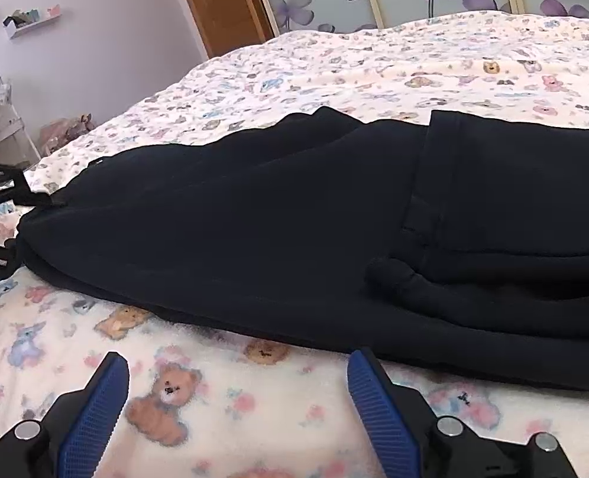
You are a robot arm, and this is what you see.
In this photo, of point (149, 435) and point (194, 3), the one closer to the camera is point (149, 435).
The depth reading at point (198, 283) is 18 cm.
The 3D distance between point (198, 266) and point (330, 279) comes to 8 cm.
